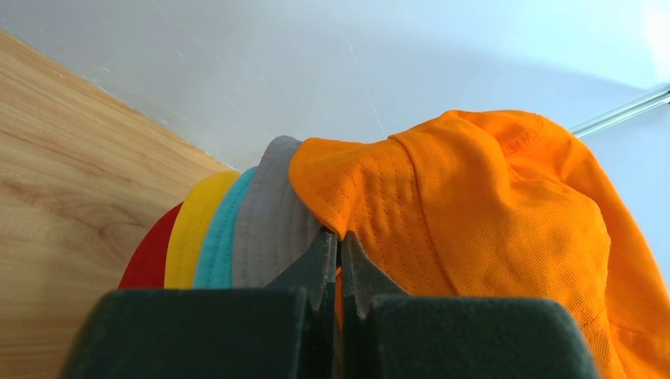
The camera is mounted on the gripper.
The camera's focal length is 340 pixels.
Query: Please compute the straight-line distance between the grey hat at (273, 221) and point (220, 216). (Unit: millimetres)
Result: That's roughly 27 millimetres.
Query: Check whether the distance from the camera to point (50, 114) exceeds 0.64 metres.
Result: No.
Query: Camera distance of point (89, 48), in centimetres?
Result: About 28.6 centimetres from the camera.
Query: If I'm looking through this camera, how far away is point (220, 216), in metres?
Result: Somewhere near 0.145 metres.
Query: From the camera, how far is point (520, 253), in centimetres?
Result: Close to 12.6 centimetres.
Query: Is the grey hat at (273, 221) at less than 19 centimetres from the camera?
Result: Yes.
